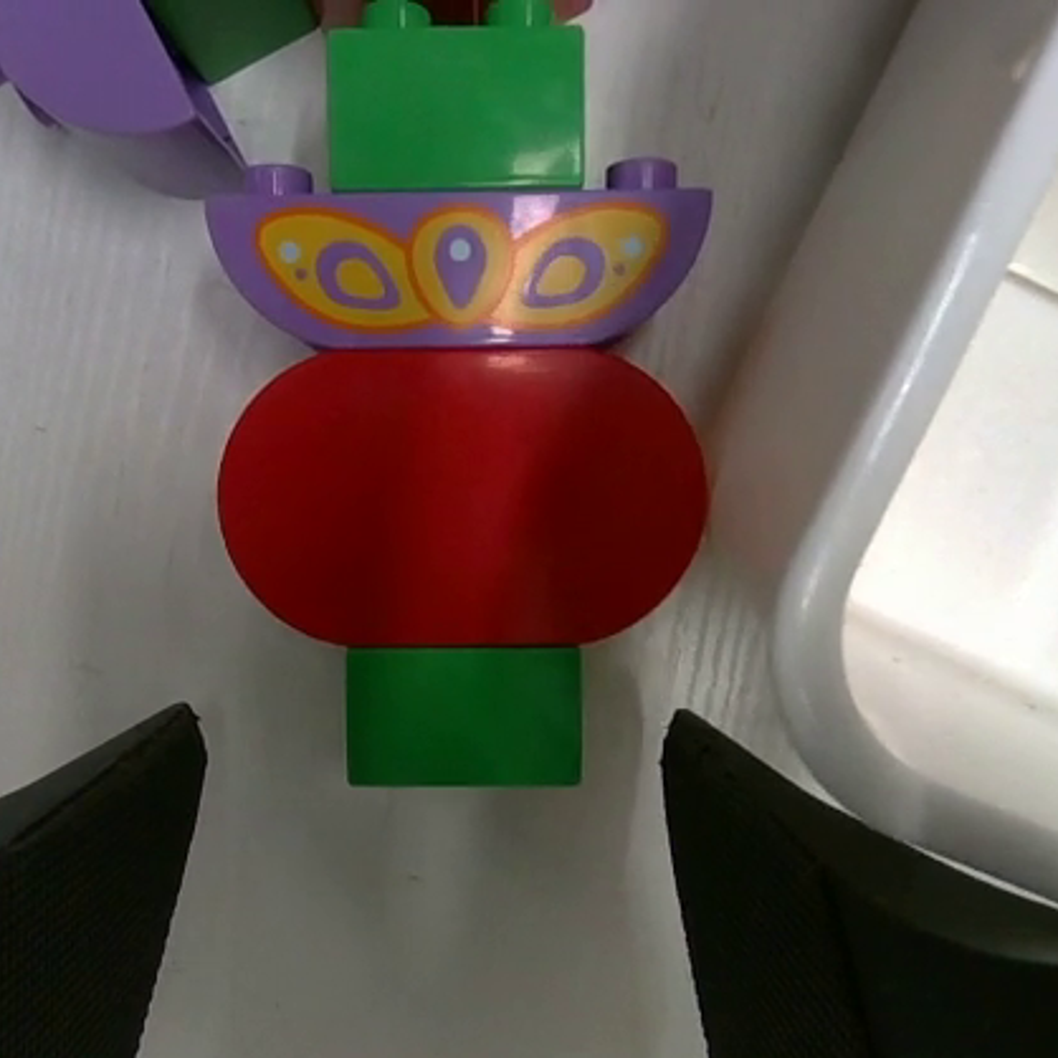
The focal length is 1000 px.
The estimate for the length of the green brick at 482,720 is 1.2 in.
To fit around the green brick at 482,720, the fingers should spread 0.7 in.
